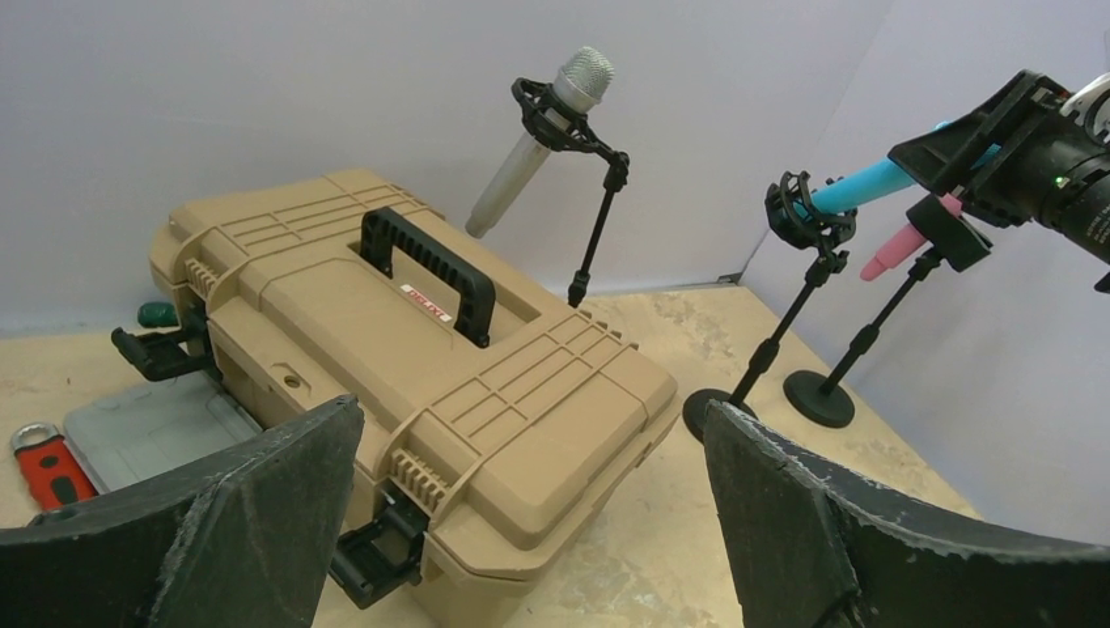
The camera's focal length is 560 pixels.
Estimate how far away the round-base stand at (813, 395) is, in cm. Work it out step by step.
Physical size ≈ 10.8 cm
Opposite edges: (786, 378), (851, 419)
Apparent size = √((851 − 786)² + (419 − 378)²) = 77 px
Distance from the camera = focal length × physical size / apparent size = 560 × 10.8 / 77 = 78.5 cm
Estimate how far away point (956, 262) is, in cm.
67.8
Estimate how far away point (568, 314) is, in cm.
49.8
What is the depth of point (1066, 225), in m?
0.386
